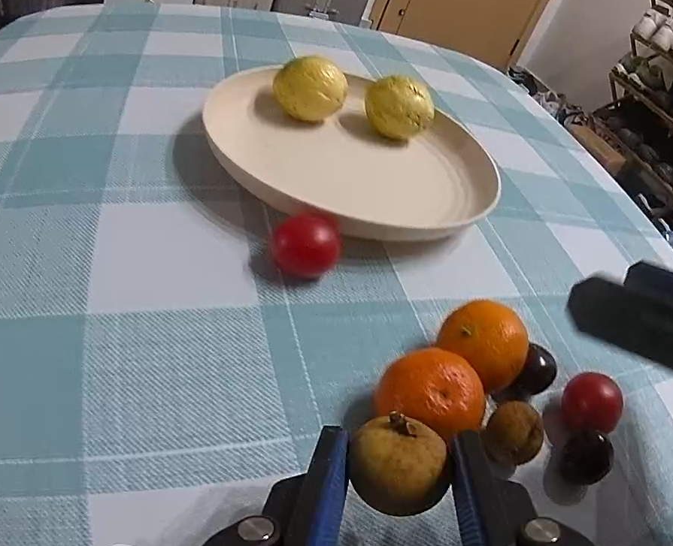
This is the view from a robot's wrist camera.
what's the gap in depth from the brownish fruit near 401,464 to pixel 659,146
153.2 centimetres.
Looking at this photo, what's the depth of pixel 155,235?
24.4 centimetres.
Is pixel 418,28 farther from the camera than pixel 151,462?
Yes.
